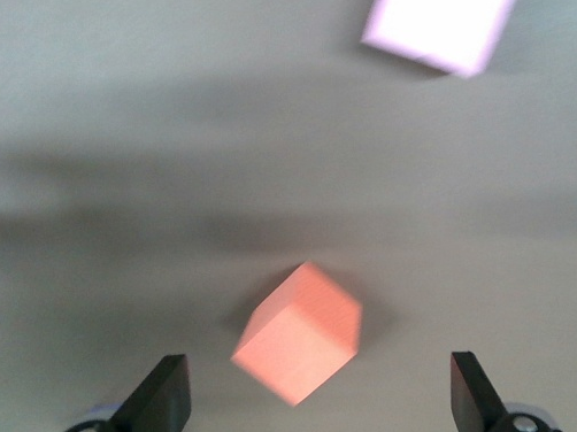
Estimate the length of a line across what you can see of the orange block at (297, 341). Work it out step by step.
Real size ≈ 9.2 cm
Edge pixels: (261, 382), (344, 288)
Apparent size = √((344 − 261)² + (382 − 288)²) = 125 px
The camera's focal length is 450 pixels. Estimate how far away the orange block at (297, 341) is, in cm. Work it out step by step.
Depth = focal length × real size / apparent size = 450 × 9.2 / 125 = 33.1 cm
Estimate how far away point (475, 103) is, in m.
0.298
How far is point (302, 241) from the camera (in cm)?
34.3
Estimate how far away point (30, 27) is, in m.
0.305
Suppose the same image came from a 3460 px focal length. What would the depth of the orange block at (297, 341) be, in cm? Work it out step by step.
Depth = focal length × real size / apparent size = 3460 × 9.2 / 125 = 254.7 cm
